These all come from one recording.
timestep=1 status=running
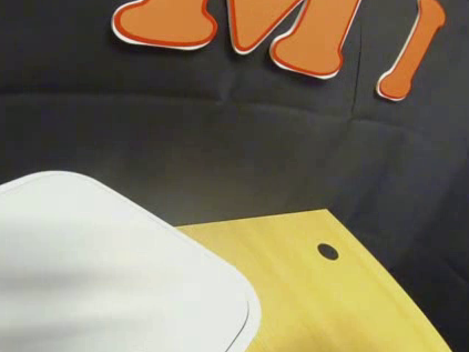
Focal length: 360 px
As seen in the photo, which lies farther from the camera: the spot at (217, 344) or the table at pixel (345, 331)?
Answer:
The table at pixel (345, 331)
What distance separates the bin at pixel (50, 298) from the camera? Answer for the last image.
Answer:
~171 mm
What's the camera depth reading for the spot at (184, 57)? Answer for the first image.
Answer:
~392 mm
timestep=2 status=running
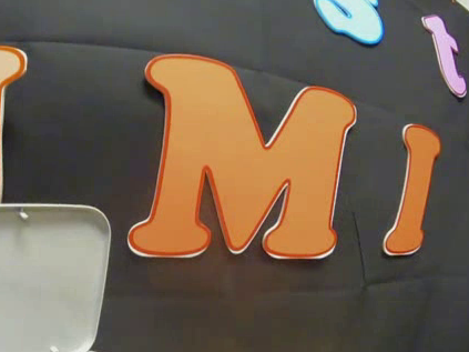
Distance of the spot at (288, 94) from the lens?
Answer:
~560 mm
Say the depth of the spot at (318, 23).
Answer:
~612 mm
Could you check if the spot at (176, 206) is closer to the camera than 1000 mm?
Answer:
Yep
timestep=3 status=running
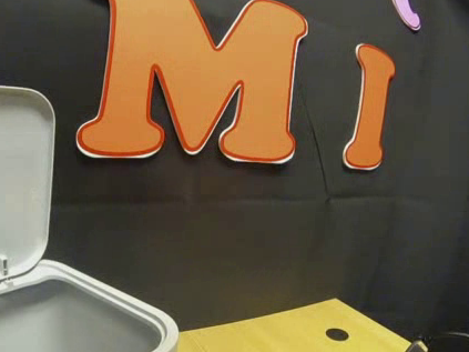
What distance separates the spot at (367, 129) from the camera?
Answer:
~741 mm
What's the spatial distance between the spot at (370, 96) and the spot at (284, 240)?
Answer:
~399 mm
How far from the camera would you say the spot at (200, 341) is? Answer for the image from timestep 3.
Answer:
~648 mm
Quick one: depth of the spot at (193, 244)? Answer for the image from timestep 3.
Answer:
~590 mm
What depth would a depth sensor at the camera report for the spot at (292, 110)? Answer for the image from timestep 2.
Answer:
~556 mm
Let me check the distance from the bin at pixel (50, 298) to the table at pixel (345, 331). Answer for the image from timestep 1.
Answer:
~606 mm
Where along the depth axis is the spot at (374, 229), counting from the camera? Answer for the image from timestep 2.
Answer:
~681 mm
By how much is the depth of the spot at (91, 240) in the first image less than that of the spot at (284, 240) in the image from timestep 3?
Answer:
486 mm
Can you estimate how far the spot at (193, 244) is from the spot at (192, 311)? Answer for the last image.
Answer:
~182 mm
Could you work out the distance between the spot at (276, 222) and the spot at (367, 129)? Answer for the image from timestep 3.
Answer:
~312 mm
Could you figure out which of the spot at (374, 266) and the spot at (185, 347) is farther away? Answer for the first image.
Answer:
The spot at (374, 266)
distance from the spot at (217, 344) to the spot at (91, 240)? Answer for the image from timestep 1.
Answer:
~116 mm
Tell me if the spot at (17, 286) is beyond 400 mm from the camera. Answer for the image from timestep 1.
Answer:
Nope
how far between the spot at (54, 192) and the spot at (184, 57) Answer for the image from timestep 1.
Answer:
~237 mm
